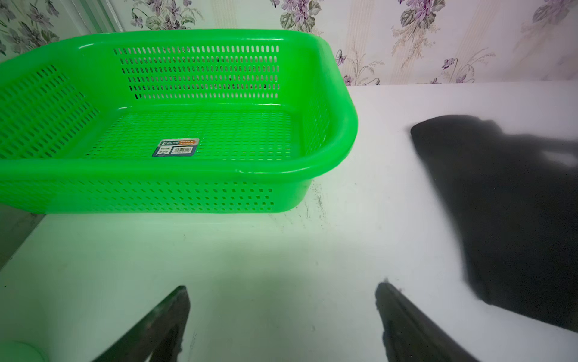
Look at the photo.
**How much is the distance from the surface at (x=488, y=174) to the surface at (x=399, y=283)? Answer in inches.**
6.7 in.

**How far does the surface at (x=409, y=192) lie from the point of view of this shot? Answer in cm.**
22.6 cm.

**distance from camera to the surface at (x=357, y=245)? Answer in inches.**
7.4 in.

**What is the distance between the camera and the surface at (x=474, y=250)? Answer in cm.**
17.7 cm.

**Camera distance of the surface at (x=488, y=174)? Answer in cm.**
22.9 cm.

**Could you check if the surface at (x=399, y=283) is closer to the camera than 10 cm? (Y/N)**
N.

